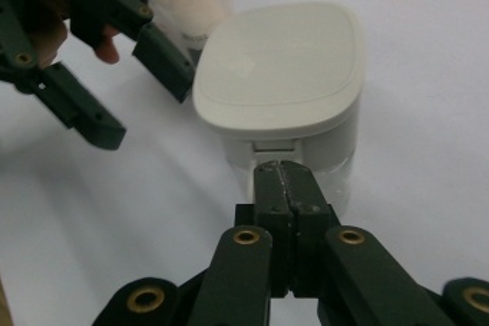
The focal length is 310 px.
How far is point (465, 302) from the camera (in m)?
0.055
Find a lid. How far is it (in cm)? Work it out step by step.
Location: (278, 81)
Edge pixels: (197, 71), (363, 71)
Apparent span = 363 − 197 = 166 px
True span ≈ 7.4 cm
Distance = focal length × true span ÷ apparent span = 310 × 7.4 ÷ 166 = 13.8 cm
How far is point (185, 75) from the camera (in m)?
0.170
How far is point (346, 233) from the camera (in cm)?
7.5
